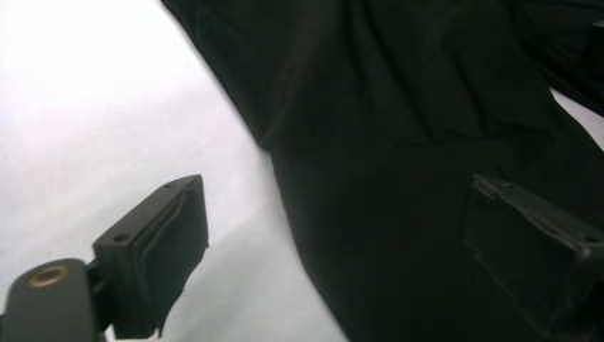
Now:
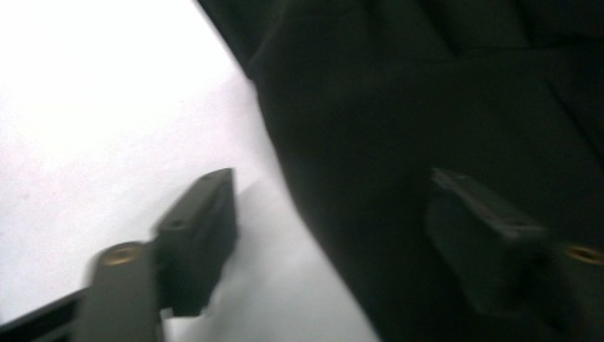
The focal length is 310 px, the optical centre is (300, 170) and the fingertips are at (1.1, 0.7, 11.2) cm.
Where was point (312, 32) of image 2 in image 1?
[315, 111]
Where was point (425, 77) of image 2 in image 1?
[404, 155]
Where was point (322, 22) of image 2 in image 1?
[323, 102]
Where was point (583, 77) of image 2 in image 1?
[517, 161]
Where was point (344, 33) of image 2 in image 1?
[339, 112]
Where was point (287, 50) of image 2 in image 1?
[294, 126]
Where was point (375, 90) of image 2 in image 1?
[366, 165]
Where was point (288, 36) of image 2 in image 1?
[295, 114]
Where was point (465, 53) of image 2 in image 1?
[436, 135]
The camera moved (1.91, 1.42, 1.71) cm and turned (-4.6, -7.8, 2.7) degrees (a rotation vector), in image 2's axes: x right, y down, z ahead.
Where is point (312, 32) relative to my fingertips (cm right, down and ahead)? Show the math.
In image 1: (315, 111)
Lens distortion: small
With the camera's turn undone = (315, 111) rotated by (4.6, 7.8, -2.7) degrees = (355, 82)
Shift in y = 82 - 32 = 50 px
Pixels from centre = 82 - 170 = -88 px
Depth = (focal length × move down - pixels from centre × move ahead) / shift = (310 × 1.42 - (-88) × 1.71) / 50 = (440.2 - (-150.48)) / 50 = 590.68 / 50 = 11.8 cm
Right of the camera = (x - centre x) × depth / focal length = (312 - 300) × 11.8 / 310 = 0.5 cm
Down from the camera = (y - centre y) × depth / focal length = (32 - 170) × 11.8 / 310 = -5.3 cm
From the fingertips = (right, down, depth) - fingertips = (0.5, -5.3, 11.8) - (1.1, 0.7, 11.2) = (-0.6, -6.0, 0.6) cm
Would the fingertips close on that exact spot? no
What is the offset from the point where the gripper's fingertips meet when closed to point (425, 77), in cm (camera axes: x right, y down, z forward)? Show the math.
In image 1: (404, 155)
Lens distortion: small
With the camera's turn undone = (404, 155) rotated by (4.6, 7.8, -2.7) degrees = (453, 122)
Shift in y = 122 - 77 = 45 px
Pixels from centre = 122 - 170 = -48 px
Depth = (focal length × move down - pixels from centre × move ahead) / shift = (310 × 1.42 - (-48) × 1.71) / 45 = (440.2 - (-82.08)) / 45 = 522.28 / 45 = 11.6 cm
Right of the camera = (x - centre x) × depth / focal length = (425 - 300) × 11.6 / 310 = 4.7 cm
Down from the camera = (y - centre y) × depth / focal length = (77 - 170) × 11.6 / 310 = -3.5 cm
From the fingertips = (right, down, depth) - fingertips = (4.7, -3.5, 11.6) - (1.1, 0.7, 11.2) = (3.6, -4.2, 0.4) cm
Would the fingertips close on that exact spot? no
